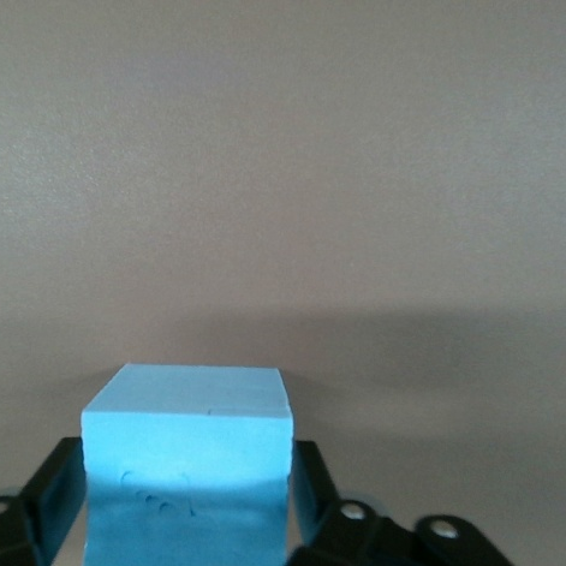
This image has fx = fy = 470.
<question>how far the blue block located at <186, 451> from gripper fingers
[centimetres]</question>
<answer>3.2cm</answer>
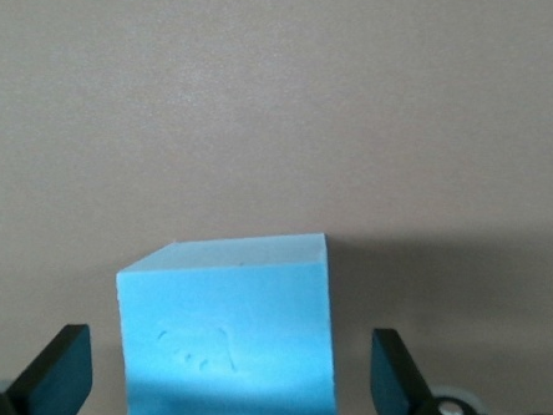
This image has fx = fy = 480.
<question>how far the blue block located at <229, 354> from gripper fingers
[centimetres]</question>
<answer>2.8cm</answer>
